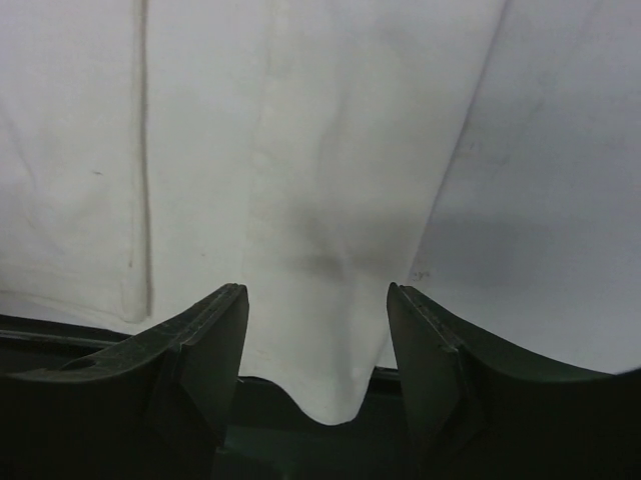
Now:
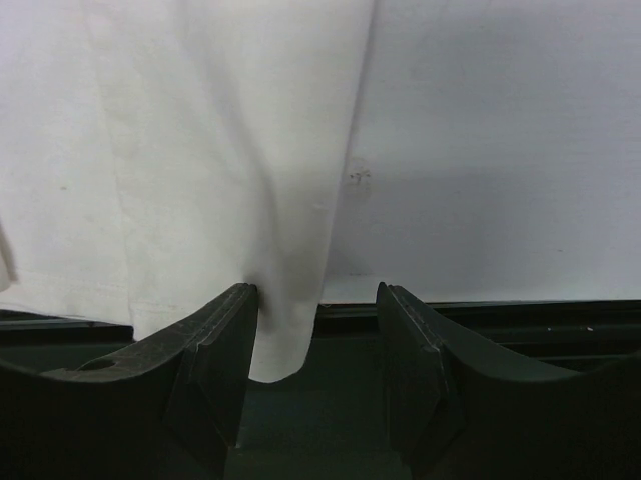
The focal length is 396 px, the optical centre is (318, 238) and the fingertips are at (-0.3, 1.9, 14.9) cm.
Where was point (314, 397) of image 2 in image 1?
[359, 445]
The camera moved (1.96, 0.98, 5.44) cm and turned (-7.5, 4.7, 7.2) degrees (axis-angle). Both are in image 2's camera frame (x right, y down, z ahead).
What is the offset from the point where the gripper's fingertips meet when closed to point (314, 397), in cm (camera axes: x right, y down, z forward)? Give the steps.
Same point in image 1: (359, 445)
Lens distortion: small
Corrected for the turn = (359, 445) rotated by (7.5, -4.7, -7.2) degrees = (346, 378)
Parallax in x = 346 - 314 = 32 px
Pixels from centre = 346 - 318 = 28 px
Depth = (focal length · move right - pixels from centre · move ahead) / parallax = (396 · 1.96 - 28 · 5.44) / 32 = (776.16 - 152.32) / 32 = 623.84 / 32 = 19.5 cm
Right of the camera = (x - centre x) · depth / focal length = (314 - 318) · 19.5 / 396 = -0.2 cm
Down from the camera = (y - centre y) · depth / focal length = (397 - 238) · 19.5 / 396 = 7.8 cm
Offset = (right, down, depth) - fingertips = (-0.2, 7.8, 19.5) - (-0.3, 1.9, 14.9) = (0.1, 5.9, 4.6) cm
Would the fingertips close on that exact spot? no
